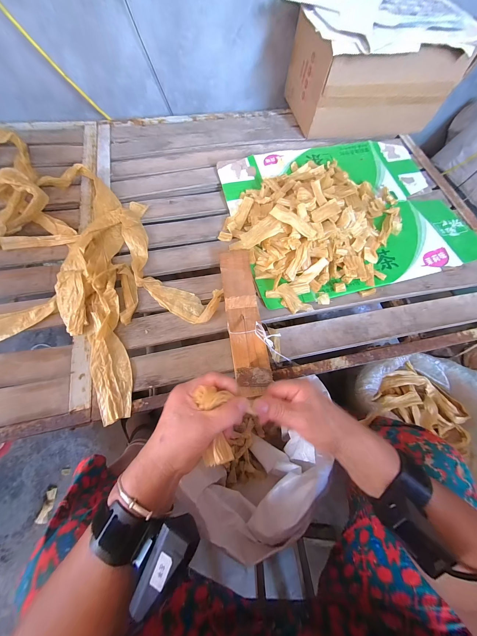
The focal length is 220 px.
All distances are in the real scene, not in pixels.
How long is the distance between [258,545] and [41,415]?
1.382 ft

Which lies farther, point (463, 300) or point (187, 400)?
point (463, 300)

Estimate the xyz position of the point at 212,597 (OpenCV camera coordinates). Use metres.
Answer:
(-0.033, 0.363, 0.289)

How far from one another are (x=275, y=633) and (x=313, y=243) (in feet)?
1.94

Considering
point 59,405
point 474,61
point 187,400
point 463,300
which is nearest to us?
point 187,400

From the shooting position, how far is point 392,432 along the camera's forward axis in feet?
1.17

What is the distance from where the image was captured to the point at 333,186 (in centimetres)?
47.1

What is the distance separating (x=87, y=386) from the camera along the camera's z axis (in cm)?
36.9

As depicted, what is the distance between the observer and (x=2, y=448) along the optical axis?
58.9 centimetres

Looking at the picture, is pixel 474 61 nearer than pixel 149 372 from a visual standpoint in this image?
No

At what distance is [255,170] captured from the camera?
0.54 meters

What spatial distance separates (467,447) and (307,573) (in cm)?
45.9

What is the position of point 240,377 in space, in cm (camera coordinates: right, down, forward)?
(0.3, 9.4, 34.9)

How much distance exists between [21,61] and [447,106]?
1367 mm

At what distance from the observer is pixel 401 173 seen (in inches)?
22.67

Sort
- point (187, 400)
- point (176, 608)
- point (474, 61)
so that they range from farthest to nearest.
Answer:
point (474, 61)
point (176, 608)
point (187, 400)

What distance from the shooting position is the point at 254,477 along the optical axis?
21.11 inches

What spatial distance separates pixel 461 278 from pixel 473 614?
0.53 metres

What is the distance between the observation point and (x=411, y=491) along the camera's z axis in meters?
0.23

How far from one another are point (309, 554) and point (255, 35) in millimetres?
1321

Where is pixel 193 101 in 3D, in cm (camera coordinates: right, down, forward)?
(-13.6, -66.1, 67.8)

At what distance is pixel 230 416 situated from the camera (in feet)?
0.76

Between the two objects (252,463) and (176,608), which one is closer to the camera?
(176,608)
